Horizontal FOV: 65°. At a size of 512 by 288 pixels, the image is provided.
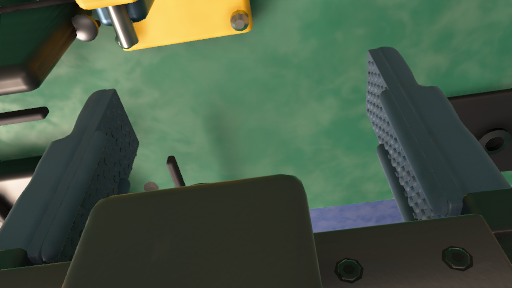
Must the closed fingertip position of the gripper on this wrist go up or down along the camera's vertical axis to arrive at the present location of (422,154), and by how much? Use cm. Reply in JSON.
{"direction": "down", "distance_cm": 2.0}

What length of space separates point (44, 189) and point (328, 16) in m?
0.308

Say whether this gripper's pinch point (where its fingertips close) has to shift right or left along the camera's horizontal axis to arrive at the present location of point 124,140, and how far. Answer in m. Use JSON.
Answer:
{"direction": "left", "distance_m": 0.046}

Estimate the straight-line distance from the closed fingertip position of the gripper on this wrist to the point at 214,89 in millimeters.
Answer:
255

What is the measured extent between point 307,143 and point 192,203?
0.407 metres

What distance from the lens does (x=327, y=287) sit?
66 mm

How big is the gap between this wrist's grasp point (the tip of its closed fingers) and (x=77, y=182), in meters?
0.070

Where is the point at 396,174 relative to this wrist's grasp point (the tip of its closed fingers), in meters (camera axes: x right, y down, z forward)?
(0.049, 0.027, -0.032)

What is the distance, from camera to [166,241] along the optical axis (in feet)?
0.165

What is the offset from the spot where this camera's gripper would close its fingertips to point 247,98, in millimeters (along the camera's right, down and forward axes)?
(-4, -30, 258)

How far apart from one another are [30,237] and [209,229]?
0.069 m

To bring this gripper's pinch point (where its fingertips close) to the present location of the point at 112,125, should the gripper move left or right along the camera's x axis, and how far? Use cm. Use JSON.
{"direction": "left", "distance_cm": 4.8}

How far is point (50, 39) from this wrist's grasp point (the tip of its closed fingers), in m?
0.192

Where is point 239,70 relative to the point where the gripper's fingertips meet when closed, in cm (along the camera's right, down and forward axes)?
(-1.2, -5.5, 23.7)

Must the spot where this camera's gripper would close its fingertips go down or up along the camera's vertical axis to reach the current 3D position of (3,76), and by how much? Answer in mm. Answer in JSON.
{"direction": "up", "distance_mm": 24}

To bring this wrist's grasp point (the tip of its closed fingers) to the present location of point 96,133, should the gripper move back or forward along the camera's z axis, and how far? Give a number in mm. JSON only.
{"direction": "back", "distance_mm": 27}

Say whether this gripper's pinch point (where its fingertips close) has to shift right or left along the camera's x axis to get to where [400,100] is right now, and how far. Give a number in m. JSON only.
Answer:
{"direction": "right", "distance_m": 0.047}

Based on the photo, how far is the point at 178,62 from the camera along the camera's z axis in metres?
0.387

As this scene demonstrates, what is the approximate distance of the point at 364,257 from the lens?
6.9 centimetres

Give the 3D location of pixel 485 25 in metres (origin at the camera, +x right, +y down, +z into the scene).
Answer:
(0.213, -0.110, 0.371)
